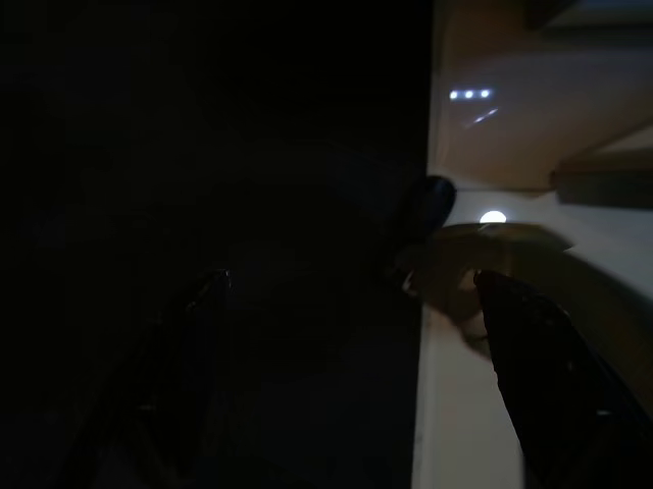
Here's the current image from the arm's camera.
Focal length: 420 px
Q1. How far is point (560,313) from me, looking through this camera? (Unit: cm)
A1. About 8.3 centimeters.

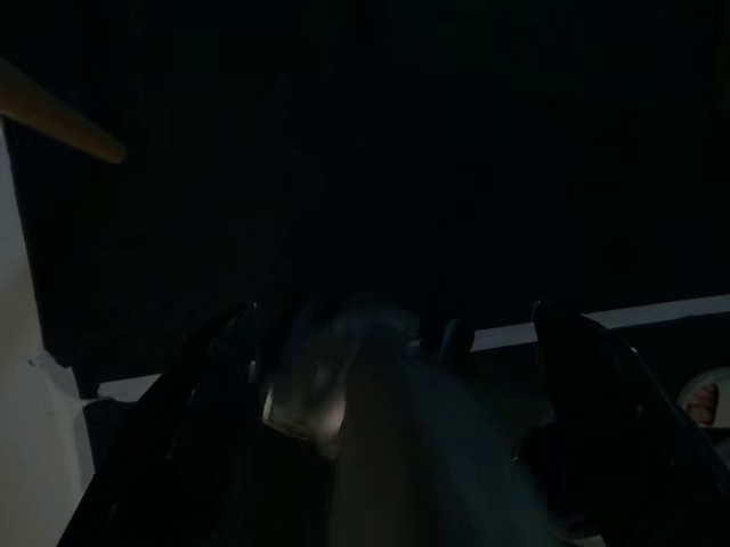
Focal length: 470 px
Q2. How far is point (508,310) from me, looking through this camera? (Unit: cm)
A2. About 70.8 centimeters.

